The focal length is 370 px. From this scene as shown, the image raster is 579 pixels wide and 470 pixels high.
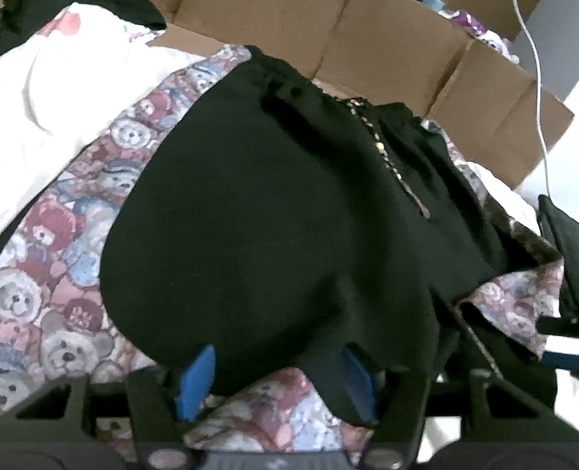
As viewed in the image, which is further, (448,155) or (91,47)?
(448,155)

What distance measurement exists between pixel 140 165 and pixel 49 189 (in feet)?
0.271

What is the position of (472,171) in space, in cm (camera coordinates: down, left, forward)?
(-10.5, -29.2, 52.3)

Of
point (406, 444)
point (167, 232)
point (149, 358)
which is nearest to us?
point (406, 444)

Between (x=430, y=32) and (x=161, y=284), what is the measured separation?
0.614m

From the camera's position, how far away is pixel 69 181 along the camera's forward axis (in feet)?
0.763

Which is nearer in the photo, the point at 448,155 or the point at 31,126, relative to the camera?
the point at 31,126

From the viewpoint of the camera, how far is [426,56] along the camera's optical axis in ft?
1.896

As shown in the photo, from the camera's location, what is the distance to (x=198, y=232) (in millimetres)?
258

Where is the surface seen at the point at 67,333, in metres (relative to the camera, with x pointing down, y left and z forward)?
(0.054, 0.126, 0.174)

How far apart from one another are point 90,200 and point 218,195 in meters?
0.103

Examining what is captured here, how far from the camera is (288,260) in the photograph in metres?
0.272

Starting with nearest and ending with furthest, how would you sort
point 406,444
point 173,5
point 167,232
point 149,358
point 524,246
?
point 406,444 → point 149,358 → point 167,232 → point 524,246 → point 173,5

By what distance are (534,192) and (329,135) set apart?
0.503 metres

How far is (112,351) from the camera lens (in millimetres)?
180

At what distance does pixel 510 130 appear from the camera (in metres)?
0.576

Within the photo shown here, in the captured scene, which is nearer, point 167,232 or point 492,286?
point 167,232

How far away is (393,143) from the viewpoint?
0.484 metres

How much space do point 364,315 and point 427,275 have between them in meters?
0.093

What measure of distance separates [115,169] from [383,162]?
27.9cm

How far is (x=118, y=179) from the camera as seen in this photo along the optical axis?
0.856 ft

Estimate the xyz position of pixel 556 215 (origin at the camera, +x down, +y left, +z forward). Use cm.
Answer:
(-4.5, -48.5, 53.0)

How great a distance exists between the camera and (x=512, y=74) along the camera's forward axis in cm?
52.6
